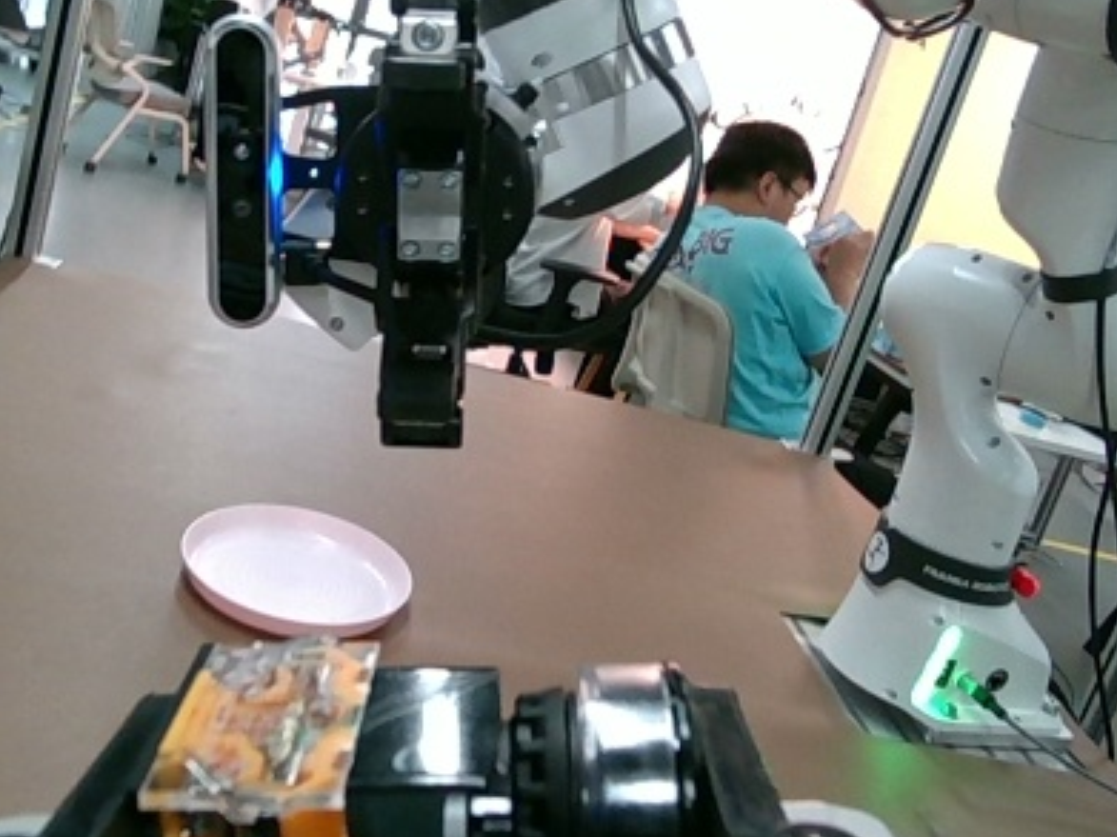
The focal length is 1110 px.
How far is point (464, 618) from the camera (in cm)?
90.7
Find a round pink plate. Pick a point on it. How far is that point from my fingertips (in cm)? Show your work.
Where the fingertips would meet: at (439, 736), depth: about 16.4 cm
Round pink plate: at (287, 569), depth: about 87.6 cm
Forward = object depth - fingertip depth = 87.6 - 16.4 = 71.2 cm
Right of the fingertips: about -16.5 cm
Down from the fingertips: about 13.7 cm
Distance = sqrt(forward^2 + right^2 + down^2) = sqrt(71.2^2 + (-16.5)^2 + 13.7^2) = 74.4 cm
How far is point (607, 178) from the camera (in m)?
0.488
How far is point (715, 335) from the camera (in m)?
2.336
